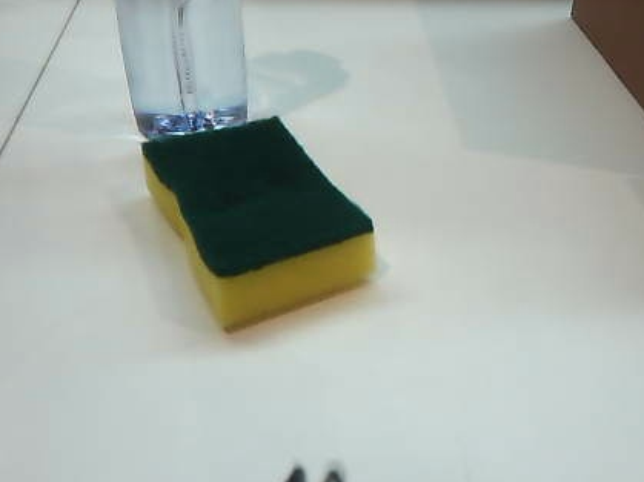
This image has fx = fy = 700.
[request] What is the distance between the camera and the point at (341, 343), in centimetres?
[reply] 27.8 centimetres, roughly.
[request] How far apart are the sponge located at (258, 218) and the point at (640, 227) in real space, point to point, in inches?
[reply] Around 7.4 inches.
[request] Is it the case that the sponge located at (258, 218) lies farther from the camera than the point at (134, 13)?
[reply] No.
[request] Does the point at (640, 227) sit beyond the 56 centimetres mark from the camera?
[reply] No.
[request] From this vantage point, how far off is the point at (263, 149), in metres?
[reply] About 0.332 metres.
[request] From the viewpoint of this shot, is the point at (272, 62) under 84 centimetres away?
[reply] Yes.
